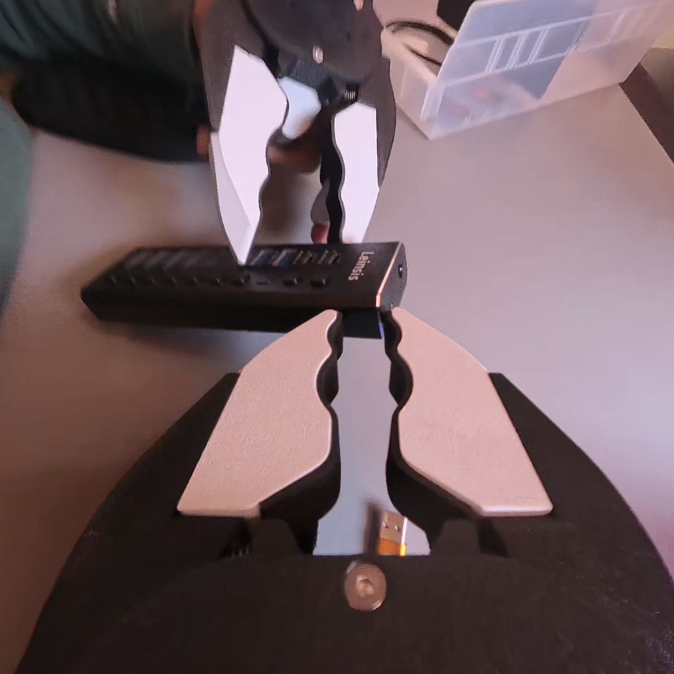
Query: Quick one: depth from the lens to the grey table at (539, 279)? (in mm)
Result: Approximately 249 millimetres
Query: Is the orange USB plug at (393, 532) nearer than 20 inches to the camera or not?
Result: Yes
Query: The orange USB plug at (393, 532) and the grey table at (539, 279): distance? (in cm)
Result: Approximately 19.9 centimetres
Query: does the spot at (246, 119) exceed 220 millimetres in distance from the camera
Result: No
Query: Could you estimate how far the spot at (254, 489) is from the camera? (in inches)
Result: Approximately 2.7 inches
